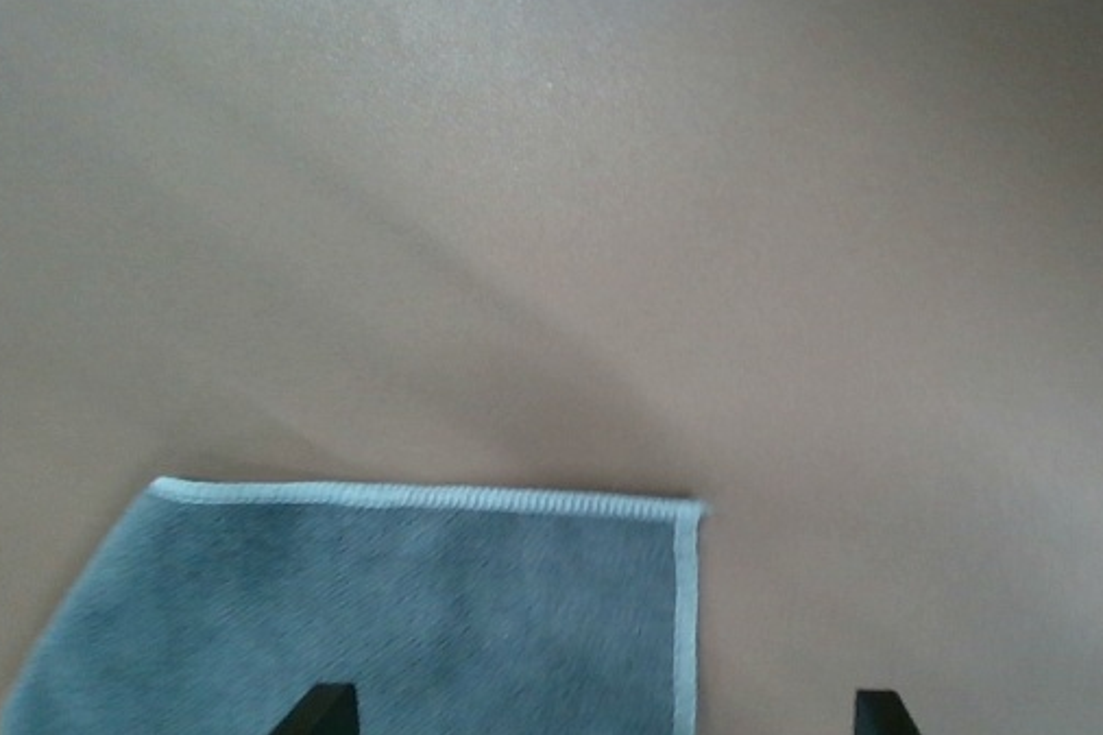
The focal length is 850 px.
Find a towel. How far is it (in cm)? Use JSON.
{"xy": [506, 624], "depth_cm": 24.5}
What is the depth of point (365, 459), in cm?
24.2
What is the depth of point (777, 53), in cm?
22.9
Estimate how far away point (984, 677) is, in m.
0.251
